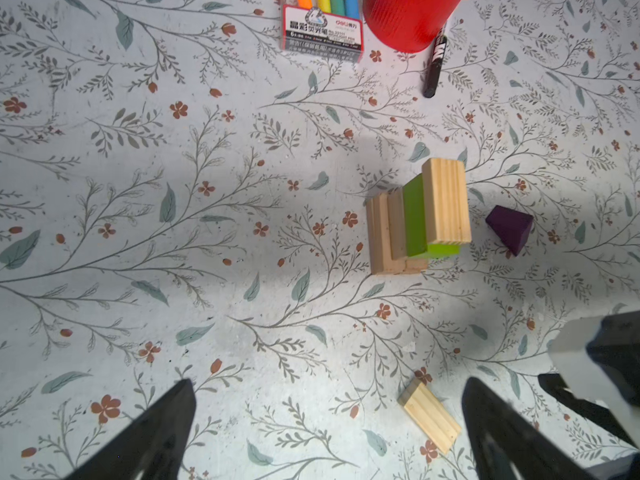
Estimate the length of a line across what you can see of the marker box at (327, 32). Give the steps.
Real size ≈ 9.1 cm
Opposite edges: (283, 25), (363, 39)
Size in the image = √((363 − 283)² + (39 − 25)²) = 81 px
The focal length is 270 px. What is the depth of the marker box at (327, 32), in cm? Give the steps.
Distance from the camera = focal length × real size / size in the image = 270 × 9.1 / 81 = 30.3 cm
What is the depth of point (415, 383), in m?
0.265
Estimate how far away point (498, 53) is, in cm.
39.0
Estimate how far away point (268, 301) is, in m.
0.254
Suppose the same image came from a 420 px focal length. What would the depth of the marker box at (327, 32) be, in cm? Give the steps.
Distance from the camera = focal length × real size / size in the image = 420 × 9.1 / 81 = 47.2 cm
